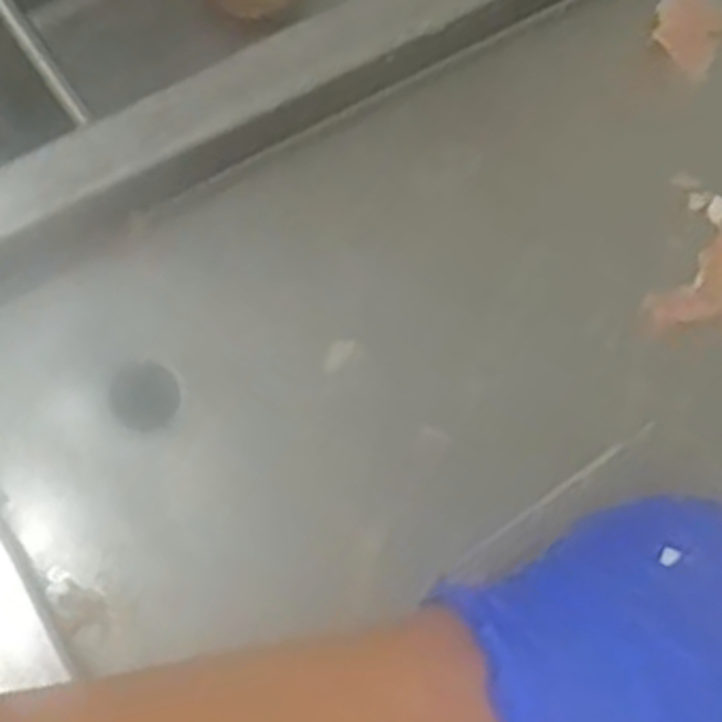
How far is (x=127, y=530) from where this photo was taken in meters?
0.614

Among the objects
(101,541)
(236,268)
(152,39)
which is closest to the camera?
(101,541)

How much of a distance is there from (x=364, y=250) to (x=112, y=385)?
15.1cm

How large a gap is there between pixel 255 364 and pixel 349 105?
0.500 feet

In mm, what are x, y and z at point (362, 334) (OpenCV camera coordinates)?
(0, -14, 669)

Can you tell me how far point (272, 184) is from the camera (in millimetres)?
681

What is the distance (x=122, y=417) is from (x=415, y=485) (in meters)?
0.151

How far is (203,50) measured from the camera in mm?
1427

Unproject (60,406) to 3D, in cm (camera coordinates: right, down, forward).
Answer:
(-14.9, 2.3, 63.0)

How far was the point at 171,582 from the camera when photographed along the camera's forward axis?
0.606 metres

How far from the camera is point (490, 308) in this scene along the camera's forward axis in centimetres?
67.6

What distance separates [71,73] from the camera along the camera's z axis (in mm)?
1440

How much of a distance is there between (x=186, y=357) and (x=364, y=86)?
17.9 centimetres

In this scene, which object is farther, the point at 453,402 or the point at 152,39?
the point at 152,39

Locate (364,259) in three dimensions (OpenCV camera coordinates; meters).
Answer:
(0.002, -0.054, 0.678)

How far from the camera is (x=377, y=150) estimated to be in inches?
27.12

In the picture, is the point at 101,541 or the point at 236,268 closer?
the point at 101,541

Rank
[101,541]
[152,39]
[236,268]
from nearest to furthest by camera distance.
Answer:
[101,541] < [236,268] < [152,39]

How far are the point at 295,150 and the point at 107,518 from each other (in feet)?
0.724

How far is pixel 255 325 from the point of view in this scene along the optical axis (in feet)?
2.176

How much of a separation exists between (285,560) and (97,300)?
164 mm

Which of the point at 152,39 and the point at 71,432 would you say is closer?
the point at 71,432

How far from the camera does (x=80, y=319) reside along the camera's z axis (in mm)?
647
